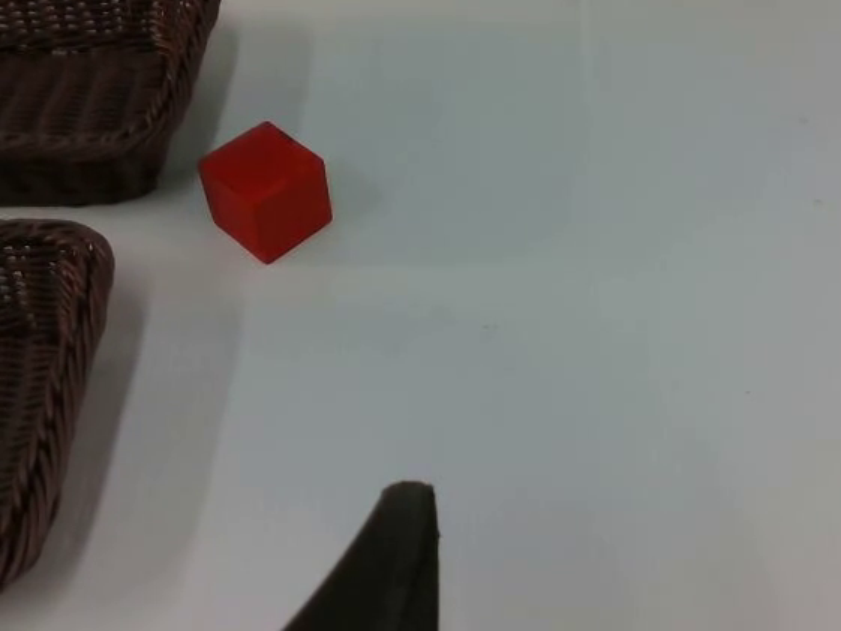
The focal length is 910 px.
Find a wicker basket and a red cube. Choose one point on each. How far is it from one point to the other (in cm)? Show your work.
Wicker basket: pixel (105, 30), depth ~ 61.3 cm
Red cube: pixel (264, 182), depth ~ 49.0 cm
Offset in the image plane ~ 17.7 cm
Depth offset = 61.3 - 49.0 = 12.3 cm
Distance = sqrt(offset in the image plane**2 + depth offset**2) = sqrt(17.7**2 + 12.3**2) = 21.6 cm
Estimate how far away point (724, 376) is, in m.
0.467
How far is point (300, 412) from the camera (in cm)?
45.2
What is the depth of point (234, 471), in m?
0.431
